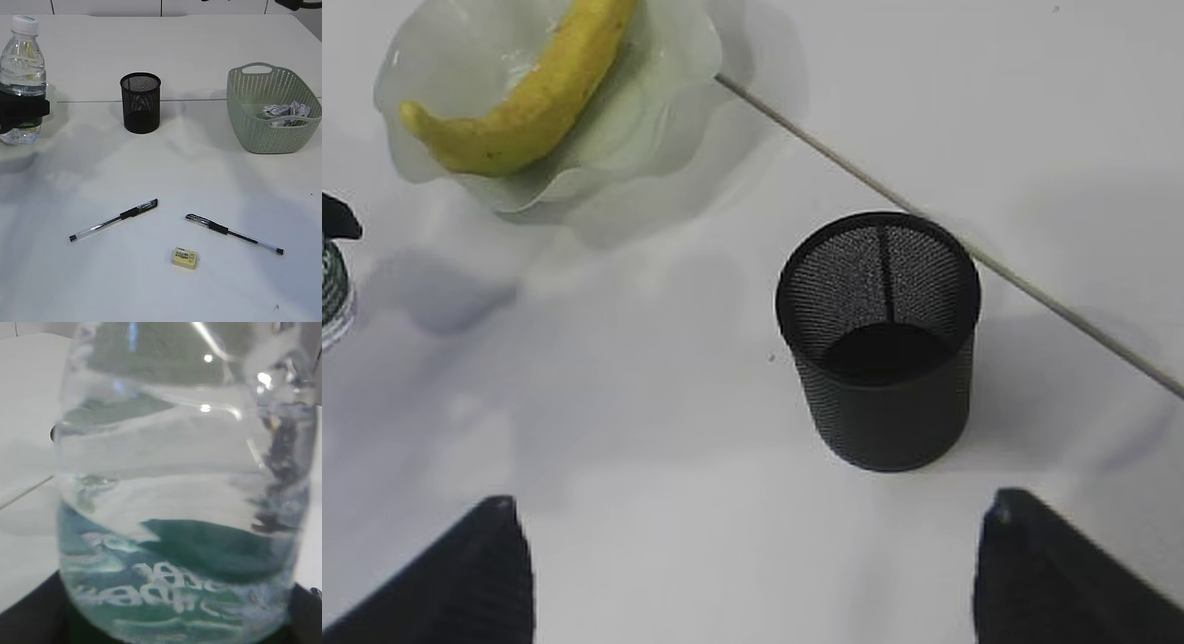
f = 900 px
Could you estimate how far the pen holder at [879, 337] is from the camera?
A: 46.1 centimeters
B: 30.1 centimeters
A

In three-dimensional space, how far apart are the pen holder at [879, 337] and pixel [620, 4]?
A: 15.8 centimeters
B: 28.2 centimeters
B

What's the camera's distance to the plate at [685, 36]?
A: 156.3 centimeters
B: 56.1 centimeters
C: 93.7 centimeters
B

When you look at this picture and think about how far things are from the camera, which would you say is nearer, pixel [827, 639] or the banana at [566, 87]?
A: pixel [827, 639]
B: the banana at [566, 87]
A

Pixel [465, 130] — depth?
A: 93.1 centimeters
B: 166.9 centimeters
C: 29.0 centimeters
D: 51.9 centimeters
D

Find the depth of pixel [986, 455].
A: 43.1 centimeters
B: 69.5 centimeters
A

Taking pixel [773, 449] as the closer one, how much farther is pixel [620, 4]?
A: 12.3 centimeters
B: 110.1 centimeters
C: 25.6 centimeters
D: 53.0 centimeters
A

